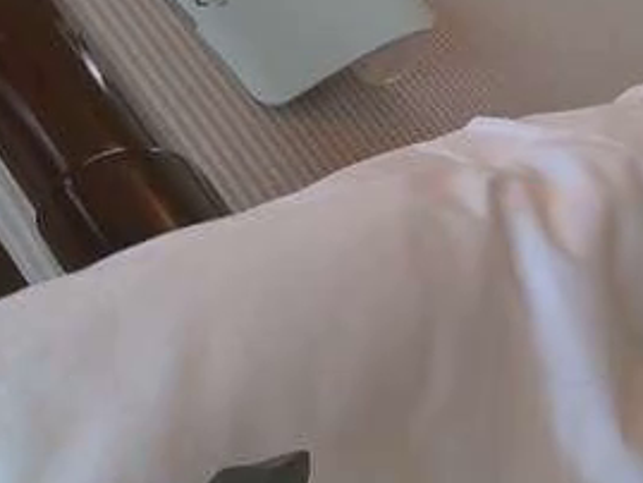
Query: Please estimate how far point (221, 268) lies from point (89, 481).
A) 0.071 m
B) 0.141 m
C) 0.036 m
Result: A) 0.071 m
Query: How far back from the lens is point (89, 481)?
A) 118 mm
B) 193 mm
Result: B) 193 mm
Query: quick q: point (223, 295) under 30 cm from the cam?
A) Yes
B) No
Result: A) Yes
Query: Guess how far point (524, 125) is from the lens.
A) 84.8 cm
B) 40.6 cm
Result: B) 40.6 cm
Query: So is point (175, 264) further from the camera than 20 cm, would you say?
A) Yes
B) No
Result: A) Yes
